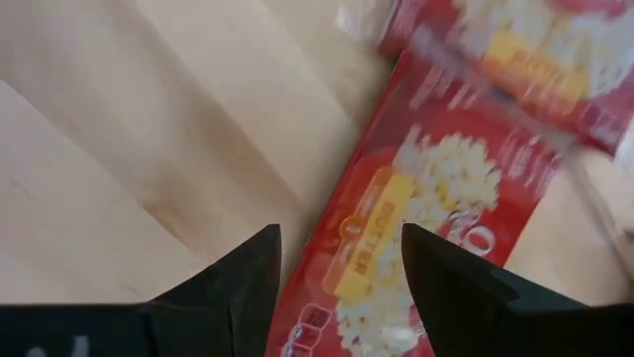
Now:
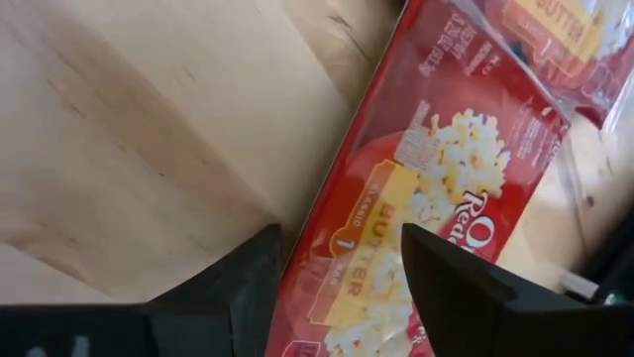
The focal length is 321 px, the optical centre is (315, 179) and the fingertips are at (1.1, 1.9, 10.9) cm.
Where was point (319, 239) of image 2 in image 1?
[331, 222]
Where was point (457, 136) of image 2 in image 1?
[446, 154]
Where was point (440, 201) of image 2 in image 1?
[434, 206]
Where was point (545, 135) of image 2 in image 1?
[537, 161]
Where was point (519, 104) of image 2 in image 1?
[504, 134]
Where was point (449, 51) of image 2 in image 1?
[432, 91]
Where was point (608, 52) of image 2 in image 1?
[599, 93]
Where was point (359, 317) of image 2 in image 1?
[364, 294]
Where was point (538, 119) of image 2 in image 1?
[527, 147]
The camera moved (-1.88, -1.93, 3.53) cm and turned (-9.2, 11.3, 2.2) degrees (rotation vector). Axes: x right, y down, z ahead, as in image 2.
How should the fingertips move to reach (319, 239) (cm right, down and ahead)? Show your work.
Same point in image 1: (331, 222)
Lens distortion: small
With the camera's turn undone = (331, 222) rotated by (9.2, -11.3, -2.2) degrees = (268, 171)
Disparity in y = 171 − 239 = -68 px
Pixels from centre = 171 − 179 = -8 px
Depth = (focal length × move down − pixels from centre × move ahead) ÷ disparity = (321 × (-1.93) − (-8) × 3.53) ÷ (-68) = (-619.53 − (-28.24)) ÷ (-68) = -591.29 ÷ (-68) = 8.7 cm
Right of the camera = (x − centre x) × depth ÷ focal length = (319 − 315) × 8.7 ÷ 321 = 0.1 cm
Down from the camera = (y − centre y) × depth ÷ focal length = (239 − 179) × 8.7 ÷ 321 = 1.6 cm
Offset = (right, down, depth) − fingertips = (0.1, 1.6, 8.7) − (1.1, 1.9, 10.9) = (-1.0, -0.3, -2.2) cm
Would closing now pinch that exact spot? yes
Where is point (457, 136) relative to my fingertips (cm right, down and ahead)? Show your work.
Same point in image 1: (446, 154)
Lens distortion: small
With the camera's turn undone = (446, 154) rotated by (9.2, -11.3, -2.2) degrees = (377, 100)
Disparity in x = 377 − 457 = -80 px
Pixels from centre = 377 − 315 = 62 px
Depth = (focal length × move right − pixels from centre × move ahead) ÷ disparity = (321 × (-1.88) − 62 × 3.53) ÷ (-80) = (-603.48 − 218.86) ÷ (-80) = -822.34 ÷ (-80) = 10.3 cm
Right of the camera = (x − centre x) × depth ÷ focal length = (457 − 315) × 10.3 ÷ 321 = 4.6 cm
Down from the camera = (y − centre y) × depth ÷ focal length = (136 − 179) × 10.3 ÷ 321 = -1.4 cm
Offset = (right, down, depth) − fingertips = (4.6, -1.4, 10.3) − (1.1, 1.9, 10.9) = (3.5, -3.3, -0.6) cm
Would closing now pinch that exact spot? no
